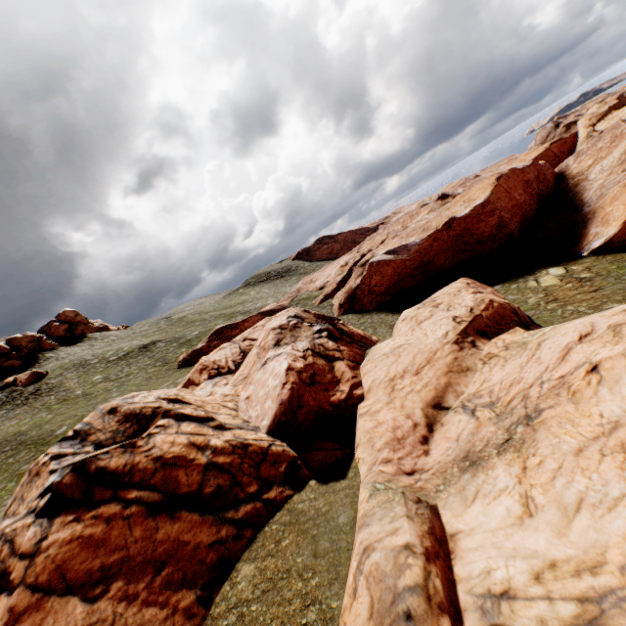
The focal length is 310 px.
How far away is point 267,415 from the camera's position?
19.5m

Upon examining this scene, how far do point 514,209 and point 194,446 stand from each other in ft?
149

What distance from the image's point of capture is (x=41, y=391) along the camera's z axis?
4328 cm

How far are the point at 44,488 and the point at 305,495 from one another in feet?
38.8

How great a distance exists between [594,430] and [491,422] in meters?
3.88

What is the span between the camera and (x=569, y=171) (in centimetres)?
4784

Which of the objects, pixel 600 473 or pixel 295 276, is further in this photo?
pixel 295 276

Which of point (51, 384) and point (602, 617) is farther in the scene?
point (51, 384)

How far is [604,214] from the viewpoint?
3212 centimetres

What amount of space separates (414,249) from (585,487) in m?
31.7

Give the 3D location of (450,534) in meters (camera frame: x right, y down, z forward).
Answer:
(4.79, 7.72, 10.91)

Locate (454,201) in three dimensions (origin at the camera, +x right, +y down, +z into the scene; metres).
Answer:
(20.40, -16.17, 45.19)

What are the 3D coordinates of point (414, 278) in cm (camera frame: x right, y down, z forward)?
(1303, -447, 4028)

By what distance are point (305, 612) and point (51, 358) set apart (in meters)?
60.5

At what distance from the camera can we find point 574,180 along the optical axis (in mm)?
45656

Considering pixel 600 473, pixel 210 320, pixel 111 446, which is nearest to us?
pixel 600 473

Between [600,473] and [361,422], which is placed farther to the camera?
[361,422]

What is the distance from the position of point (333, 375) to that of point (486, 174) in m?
73.9

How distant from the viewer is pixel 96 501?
1355 centimetres

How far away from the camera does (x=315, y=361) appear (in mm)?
22141

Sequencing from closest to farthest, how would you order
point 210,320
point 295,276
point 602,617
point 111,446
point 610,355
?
point 602,617 → point 610,355 → point 111,446 → point 210,320 → point 295,276

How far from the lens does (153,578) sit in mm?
12133

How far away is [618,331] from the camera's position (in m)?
11.0
